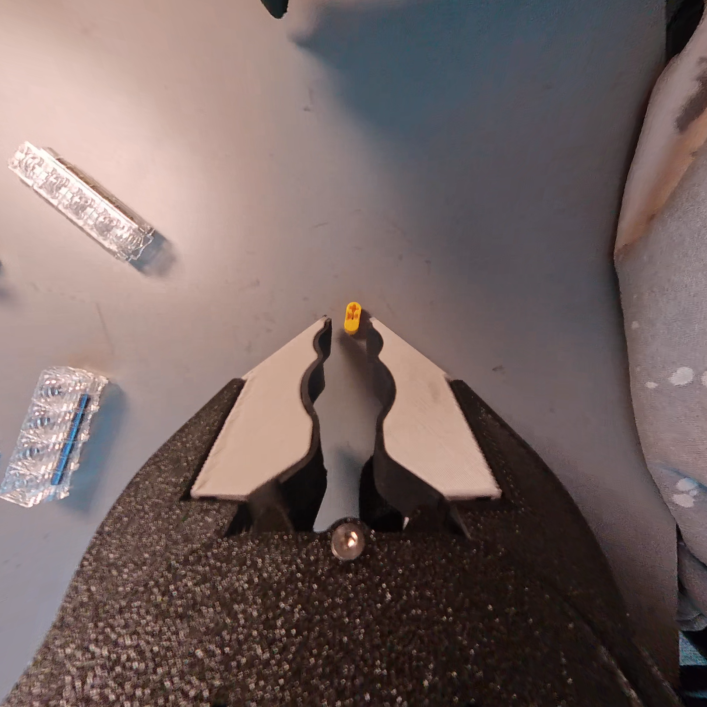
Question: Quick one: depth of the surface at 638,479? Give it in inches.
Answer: 6.1 inches

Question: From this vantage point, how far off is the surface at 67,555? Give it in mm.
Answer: 162 millimetres

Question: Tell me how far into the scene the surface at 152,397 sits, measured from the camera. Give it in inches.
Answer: 6.4 inches

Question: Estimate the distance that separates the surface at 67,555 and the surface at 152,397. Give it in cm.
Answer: 9.8 centimetres

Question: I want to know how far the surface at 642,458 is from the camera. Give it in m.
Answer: 0.156 metres

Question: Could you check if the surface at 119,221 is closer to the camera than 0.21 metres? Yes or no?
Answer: Yes

